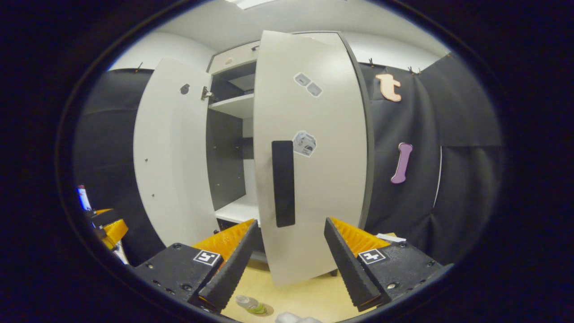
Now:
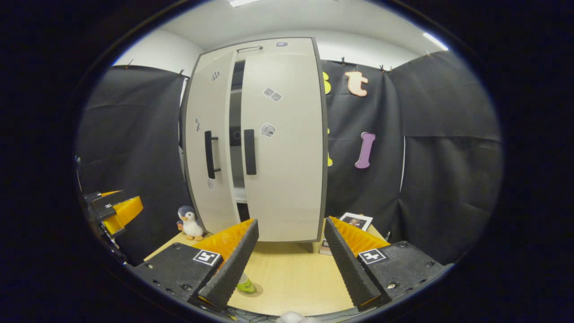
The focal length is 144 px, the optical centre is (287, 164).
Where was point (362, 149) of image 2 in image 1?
[399, 162]
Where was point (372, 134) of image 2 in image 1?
[409, 145]
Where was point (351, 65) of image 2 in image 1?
[381, 67]
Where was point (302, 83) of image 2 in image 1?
[338, 82]
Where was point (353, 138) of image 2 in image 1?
[389, 150]
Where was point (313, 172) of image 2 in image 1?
[353, 198]
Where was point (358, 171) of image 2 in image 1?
[393, 187]
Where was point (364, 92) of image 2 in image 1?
[398, 97]
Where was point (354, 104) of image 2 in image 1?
[390, 111]
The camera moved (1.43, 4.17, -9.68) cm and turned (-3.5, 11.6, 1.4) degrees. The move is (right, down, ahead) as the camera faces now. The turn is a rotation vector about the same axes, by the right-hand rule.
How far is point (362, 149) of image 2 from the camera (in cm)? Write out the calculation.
In image 1: (399, 162)
Lens distortion: too large to triangulate
Depth ≈ 93.3 cm
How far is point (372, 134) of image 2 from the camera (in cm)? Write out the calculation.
In image 1: (409, 145)
Lens distortion: too large to triangulate
Depth ≈ 90.6 cm
